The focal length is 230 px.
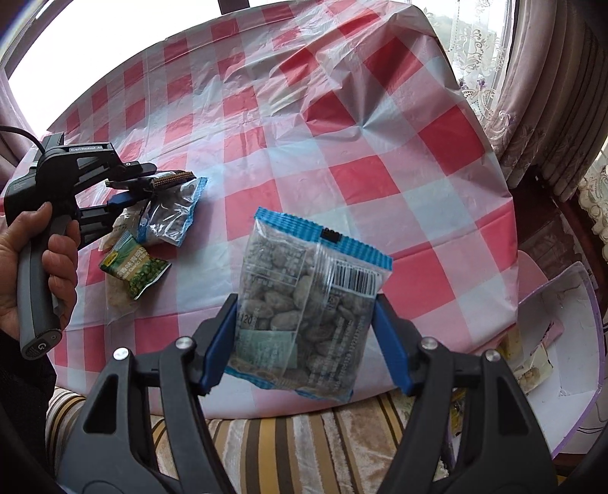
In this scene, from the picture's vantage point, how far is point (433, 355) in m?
0.066

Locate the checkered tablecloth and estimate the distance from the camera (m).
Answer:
(342, 151), 0.243 m

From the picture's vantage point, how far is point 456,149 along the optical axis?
0.186 meters

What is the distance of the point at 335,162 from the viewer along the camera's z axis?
0.237 m

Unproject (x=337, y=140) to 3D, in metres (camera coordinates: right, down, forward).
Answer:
(0.034, -0.113, 0.254)

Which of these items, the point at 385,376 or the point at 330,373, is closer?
the point at 330,373

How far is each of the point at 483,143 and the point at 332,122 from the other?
180 millimetres

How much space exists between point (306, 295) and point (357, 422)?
0.329ft

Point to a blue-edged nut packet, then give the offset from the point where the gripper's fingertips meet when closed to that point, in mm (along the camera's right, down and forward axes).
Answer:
[304,304], offset (-3, -5, -23)

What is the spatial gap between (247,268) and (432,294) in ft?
0.455

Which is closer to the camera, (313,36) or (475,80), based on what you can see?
(313,36)

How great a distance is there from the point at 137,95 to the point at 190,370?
542 mm

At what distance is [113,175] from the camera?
6.71 inches

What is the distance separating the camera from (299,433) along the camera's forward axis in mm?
109

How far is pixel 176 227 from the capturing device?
194 millimetres

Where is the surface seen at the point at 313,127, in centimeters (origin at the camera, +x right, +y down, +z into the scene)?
(0.8, -13.7, 27.1)

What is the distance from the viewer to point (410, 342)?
3.01 inches

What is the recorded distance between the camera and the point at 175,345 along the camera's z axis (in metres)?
0.070

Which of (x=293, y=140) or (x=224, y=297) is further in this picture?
(x=293, y=140)
